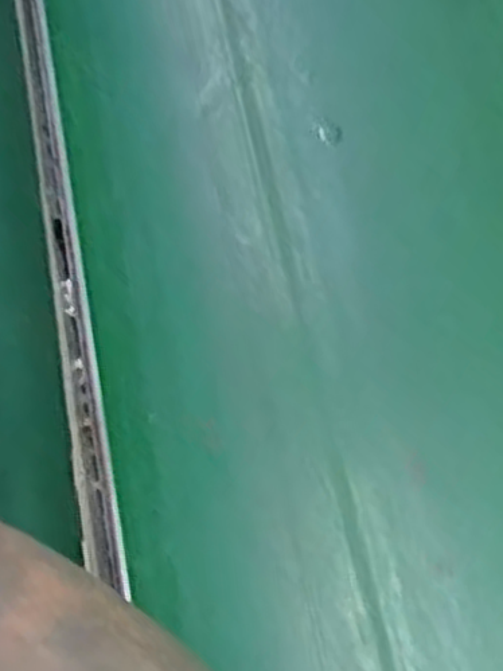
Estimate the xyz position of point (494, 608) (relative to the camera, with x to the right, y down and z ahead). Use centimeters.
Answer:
(7.2, 8.1, 28.7)

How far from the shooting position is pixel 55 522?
0.986ft

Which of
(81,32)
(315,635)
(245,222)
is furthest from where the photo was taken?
(81,32)

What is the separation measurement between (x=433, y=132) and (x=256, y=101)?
66mm

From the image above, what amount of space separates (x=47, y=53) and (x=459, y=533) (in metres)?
0.239

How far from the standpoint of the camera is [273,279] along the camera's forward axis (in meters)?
0.341

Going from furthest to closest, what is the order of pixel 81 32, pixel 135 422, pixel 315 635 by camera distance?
pixel 81 32 → pixel 135 422 → pixel 315 635

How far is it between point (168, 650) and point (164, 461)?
0.090m

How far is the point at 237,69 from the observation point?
1.278 feet

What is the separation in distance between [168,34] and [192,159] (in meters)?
0.061

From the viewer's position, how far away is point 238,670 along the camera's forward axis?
0.278 m

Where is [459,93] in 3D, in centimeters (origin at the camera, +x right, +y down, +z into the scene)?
(7.8, -9.0, 38.5)

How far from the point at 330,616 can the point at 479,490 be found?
6.3 centimetres

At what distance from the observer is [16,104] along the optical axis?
372 millimetres

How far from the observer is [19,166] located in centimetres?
35.7

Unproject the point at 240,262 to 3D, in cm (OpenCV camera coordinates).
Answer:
(-0.3, -2.4, 34.4)

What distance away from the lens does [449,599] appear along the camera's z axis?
28.9 centimetres

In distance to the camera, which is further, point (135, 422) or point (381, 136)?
point (381, 136)

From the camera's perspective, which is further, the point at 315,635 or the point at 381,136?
the point at 381,136

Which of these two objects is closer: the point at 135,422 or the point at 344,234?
the point at 135,422

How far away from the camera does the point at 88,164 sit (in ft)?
1.210

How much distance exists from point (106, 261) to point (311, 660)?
0.152m

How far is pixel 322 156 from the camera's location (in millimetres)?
367
